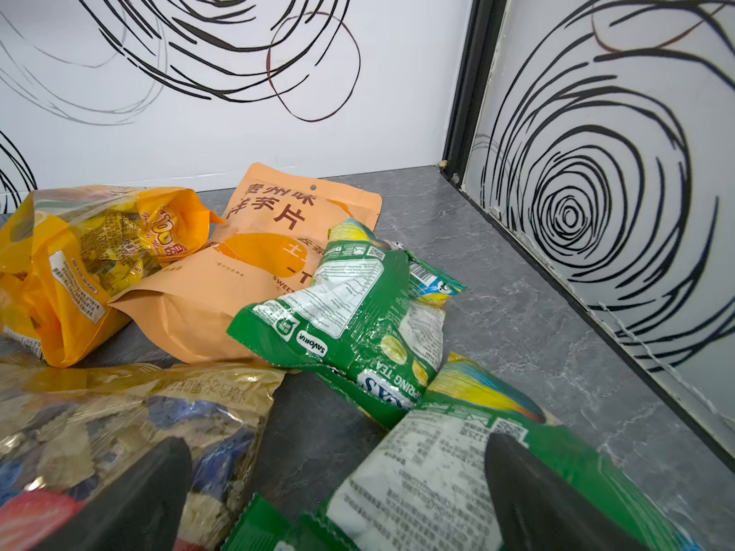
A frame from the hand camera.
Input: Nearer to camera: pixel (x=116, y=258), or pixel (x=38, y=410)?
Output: Pixel (x=38, y=410)
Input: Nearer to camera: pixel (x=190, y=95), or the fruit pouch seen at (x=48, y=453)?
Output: The fruit pouch seen at (x=48, y=453)
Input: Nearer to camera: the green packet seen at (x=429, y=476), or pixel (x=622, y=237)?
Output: The green packet seen at (x=429, y=476)
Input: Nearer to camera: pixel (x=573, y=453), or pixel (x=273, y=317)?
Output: Pixel (x=573, y=453)
